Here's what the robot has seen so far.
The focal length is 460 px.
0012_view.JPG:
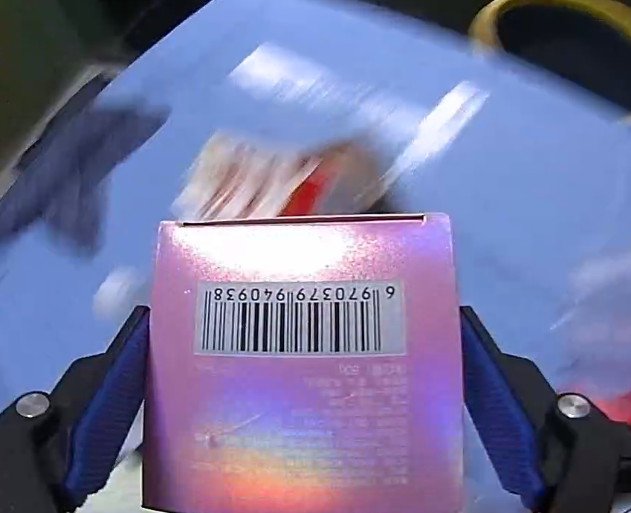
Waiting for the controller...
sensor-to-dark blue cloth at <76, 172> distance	344mm
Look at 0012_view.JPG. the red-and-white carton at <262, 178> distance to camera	237mm
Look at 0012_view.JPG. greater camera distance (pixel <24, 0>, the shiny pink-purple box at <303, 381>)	Pixel <24, 0>
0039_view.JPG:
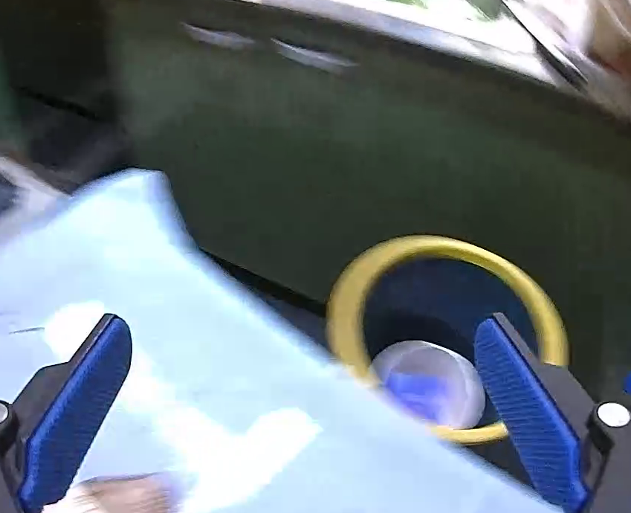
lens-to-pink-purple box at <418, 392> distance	542mm
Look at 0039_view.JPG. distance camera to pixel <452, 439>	341mm
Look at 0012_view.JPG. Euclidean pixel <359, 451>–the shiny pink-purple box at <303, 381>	18mm
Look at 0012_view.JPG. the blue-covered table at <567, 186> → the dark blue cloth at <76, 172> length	378mm
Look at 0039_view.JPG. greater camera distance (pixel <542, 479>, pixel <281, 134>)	Pixel <281, 134>
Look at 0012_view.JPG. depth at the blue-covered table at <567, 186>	267mm
